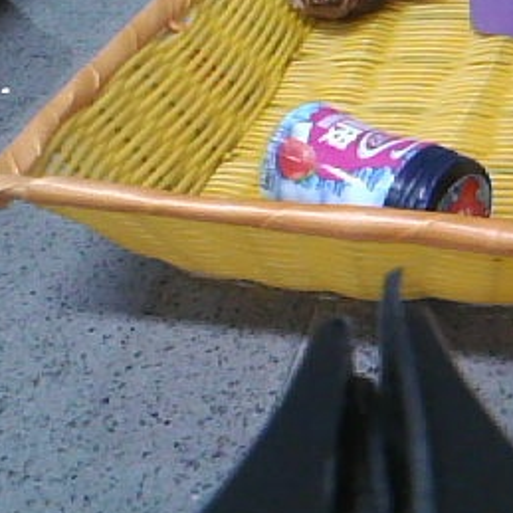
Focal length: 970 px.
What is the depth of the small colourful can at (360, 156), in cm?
36.7
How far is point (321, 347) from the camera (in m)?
0.103
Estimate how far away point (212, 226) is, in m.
0.318
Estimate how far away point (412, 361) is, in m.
0.098
